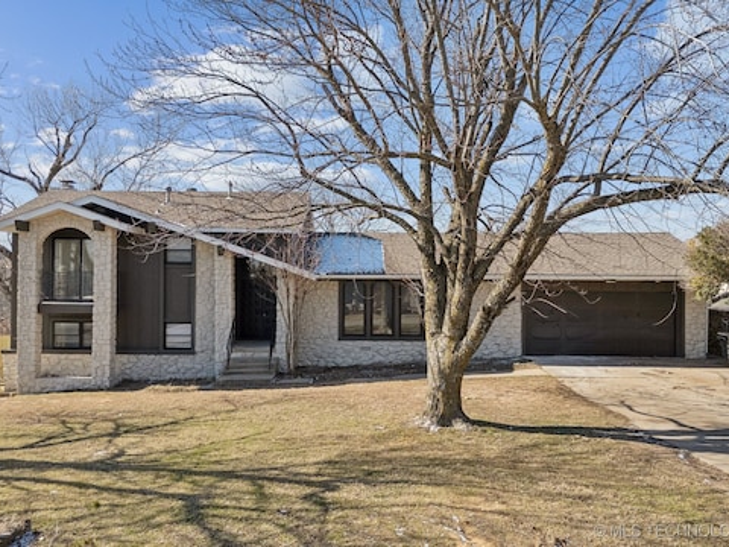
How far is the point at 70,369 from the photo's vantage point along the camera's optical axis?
14.9 meters

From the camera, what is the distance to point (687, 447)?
26.0ft

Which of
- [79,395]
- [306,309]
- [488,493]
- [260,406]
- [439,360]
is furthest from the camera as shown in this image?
[306,309]

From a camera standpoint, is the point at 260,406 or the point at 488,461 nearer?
the point at 488,461

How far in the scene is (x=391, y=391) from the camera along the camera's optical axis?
12.1 metres

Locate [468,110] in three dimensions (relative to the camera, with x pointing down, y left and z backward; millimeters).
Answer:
(-2251, -1429, -8091)

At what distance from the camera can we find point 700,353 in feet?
55.0

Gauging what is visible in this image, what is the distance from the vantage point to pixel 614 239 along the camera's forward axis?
1880 cm

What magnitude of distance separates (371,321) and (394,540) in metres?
11.7

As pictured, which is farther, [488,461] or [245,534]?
[488,461]

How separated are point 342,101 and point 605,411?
6726 millimetres

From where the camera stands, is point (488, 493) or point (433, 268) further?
point (433, 268)

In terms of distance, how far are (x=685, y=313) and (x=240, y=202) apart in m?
13.8

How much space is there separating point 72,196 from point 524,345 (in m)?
13.5

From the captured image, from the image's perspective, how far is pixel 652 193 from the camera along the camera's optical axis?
705cm

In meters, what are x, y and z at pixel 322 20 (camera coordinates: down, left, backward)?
(-3.23, 0.54, -7.41)

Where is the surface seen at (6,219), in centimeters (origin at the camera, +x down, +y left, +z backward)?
(-135, 893, -1417)

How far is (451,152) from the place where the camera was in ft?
24.6

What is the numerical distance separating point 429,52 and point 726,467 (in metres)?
6.44

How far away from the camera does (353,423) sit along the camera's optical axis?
923 centimetres

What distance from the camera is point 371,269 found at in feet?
52.8

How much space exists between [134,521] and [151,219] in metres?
7.87

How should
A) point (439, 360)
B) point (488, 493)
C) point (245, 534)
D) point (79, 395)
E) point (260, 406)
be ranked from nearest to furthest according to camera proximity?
point (245, 534) → point (488, 493) → point (439, 360) → point (260, 406) → point (79, 395)
